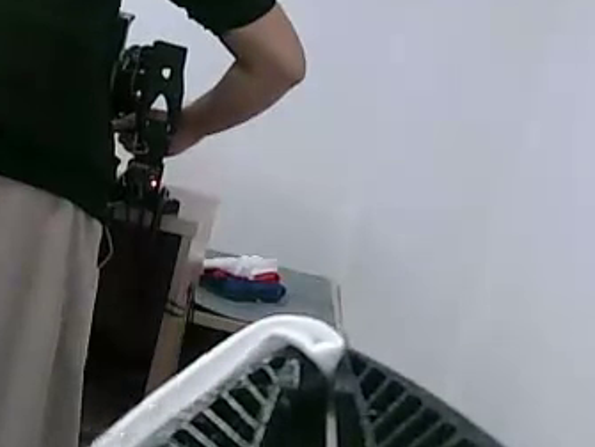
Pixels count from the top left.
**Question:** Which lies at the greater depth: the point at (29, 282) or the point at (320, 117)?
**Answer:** point at (320, 117)

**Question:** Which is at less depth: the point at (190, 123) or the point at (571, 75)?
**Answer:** point at (190, 123)

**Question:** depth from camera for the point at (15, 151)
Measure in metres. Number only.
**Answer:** 0.8

